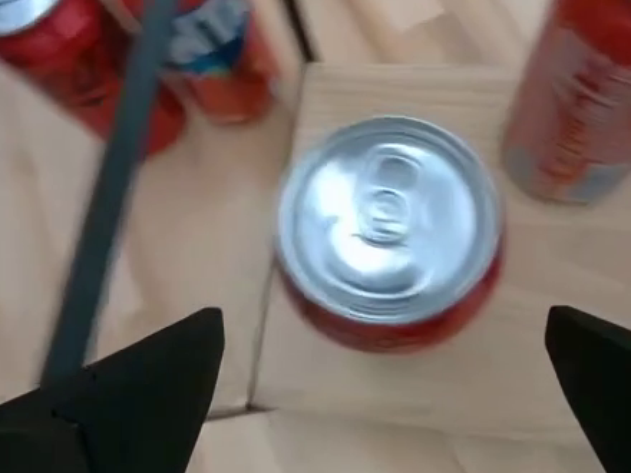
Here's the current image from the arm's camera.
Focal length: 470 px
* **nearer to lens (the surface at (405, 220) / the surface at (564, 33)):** The surface at (405, 220)
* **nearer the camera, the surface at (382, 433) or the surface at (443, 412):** The surface at (443, 412)
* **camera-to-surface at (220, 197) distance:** 315 mm
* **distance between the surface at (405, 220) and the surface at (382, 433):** 176 mm
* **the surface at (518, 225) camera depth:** 231 mm
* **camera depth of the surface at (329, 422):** 257 mm
